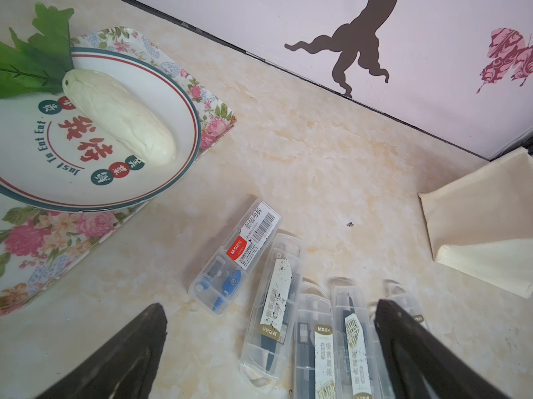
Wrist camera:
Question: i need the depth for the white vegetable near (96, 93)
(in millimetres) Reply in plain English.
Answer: The distance from the camera to the white vegetable is 211 millimeters.

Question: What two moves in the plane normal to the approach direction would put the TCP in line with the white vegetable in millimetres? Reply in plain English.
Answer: Getting the TCP in line with the white vegetable takes 163 millimeters left and 70 millimeters up.

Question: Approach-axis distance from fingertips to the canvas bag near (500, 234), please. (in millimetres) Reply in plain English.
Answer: The along-axis distance from the fingertips to the canvas bag works out to 178 millimeters.

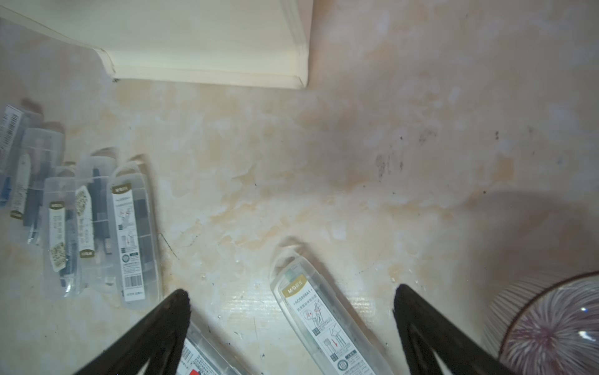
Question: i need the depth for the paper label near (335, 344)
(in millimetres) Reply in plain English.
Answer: The distance from the camera to the paper label near (335, 344) is 168 millimeters.

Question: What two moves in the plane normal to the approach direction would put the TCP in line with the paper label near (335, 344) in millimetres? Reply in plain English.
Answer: Getting the TCP in line with the paper label near (335, 344) takes 34 millimeters right and 97 millimeters down.

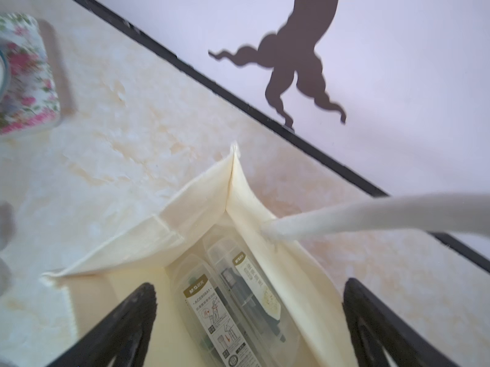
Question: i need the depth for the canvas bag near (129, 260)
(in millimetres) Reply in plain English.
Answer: The distance from the camera to the canvas bag is 128 millimeters.

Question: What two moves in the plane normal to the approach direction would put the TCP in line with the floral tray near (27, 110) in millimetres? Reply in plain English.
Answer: Getting the TCP in line with the floral tray takes 294 millimeters left and 40 millimeters up.

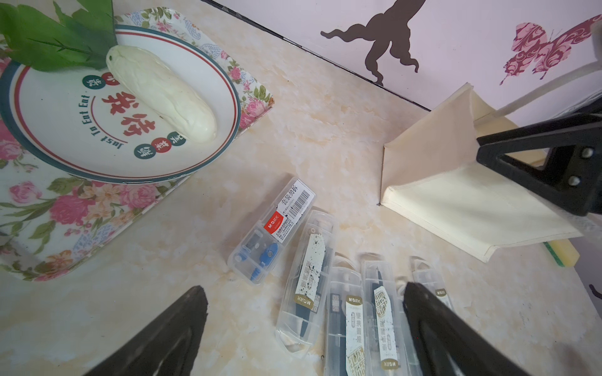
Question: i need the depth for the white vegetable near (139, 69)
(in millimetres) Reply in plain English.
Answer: The distance from the camera to the white vegetable is 204 millimeters.

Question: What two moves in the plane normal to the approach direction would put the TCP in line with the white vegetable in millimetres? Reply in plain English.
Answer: Getting the TCP in line with the white vegetable takes 160 millimeters left and 86 millimeters up.

